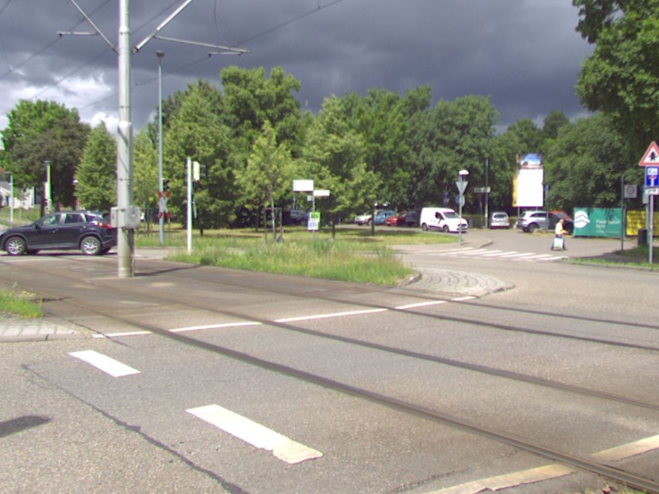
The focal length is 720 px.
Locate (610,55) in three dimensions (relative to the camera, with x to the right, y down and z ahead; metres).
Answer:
(9.84, -6.53, 24.64)

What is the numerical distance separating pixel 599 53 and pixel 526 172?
37.5 meters

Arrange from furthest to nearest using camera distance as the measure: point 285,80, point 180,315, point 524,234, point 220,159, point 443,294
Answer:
point 285,80, point 524,234, point 220,159, point 443,294, point 180,315

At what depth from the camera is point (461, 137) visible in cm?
5912

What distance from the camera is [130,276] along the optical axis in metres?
16.9

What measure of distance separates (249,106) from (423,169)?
16.2 m

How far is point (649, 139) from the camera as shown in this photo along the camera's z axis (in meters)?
26.3

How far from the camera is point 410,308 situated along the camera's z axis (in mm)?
10735

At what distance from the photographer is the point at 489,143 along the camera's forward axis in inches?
2292

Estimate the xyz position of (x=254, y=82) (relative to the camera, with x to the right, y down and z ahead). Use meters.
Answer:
(-6.11, -13.15, 59.00)

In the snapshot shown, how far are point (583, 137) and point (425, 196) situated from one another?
30.8 metres

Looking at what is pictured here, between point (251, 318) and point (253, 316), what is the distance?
242mm

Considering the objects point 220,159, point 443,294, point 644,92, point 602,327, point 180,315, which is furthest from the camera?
point 220,159

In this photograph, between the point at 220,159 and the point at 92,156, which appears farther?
the point at 92,156

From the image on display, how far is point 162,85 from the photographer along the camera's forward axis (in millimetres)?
32948

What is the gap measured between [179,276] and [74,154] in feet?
176

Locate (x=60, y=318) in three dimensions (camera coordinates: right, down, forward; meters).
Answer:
(-3.66, 0.93, 10.05)

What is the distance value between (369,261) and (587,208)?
33.9 m

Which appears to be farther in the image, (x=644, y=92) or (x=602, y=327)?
(x=644, y=92)

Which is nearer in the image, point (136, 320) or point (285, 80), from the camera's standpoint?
point (136, 320)

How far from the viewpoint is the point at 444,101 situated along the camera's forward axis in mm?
63351

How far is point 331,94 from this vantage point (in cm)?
4277

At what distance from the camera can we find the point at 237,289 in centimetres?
1375
